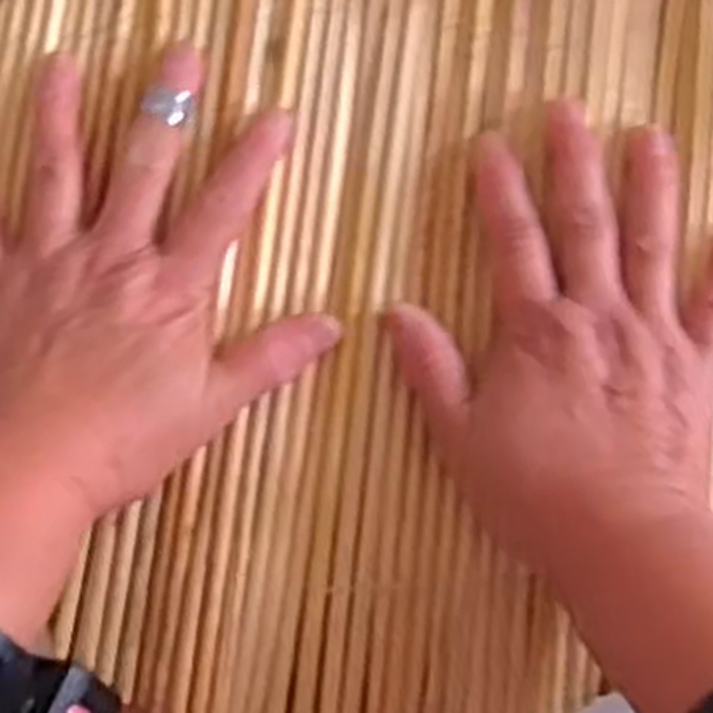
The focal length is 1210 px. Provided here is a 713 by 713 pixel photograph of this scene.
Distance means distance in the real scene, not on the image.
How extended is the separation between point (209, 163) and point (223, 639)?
0.174 m

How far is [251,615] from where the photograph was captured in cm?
45.1

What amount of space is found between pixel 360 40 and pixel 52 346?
0.532 feet

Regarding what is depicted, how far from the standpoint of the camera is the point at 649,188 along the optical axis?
44.4 centimetres

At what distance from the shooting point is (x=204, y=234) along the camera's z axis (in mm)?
441

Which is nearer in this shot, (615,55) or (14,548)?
(14,548)

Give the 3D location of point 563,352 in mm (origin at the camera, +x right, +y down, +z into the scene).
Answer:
(72, -2, 422)

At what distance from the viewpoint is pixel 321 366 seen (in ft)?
1.488

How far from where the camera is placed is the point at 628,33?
452 millimetres

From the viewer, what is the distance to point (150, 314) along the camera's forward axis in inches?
16.63

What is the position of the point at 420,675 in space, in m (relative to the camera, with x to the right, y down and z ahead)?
(0.023, 0.112, 0.445)

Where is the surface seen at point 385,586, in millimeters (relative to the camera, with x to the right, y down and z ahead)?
(11, 81, 447)

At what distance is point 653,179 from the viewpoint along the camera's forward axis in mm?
444

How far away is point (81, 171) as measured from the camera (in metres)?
0.443

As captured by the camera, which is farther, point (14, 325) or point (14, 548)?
point (14, 325)

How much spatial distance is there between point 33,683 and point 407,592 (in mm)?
130

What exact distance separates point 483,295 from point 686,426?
0.088 meters

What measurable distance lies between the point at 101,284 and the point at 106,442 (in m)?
0.058

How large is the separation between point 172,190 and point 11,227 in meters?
0.061

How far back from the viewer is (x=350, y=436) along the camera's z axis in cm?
45.0
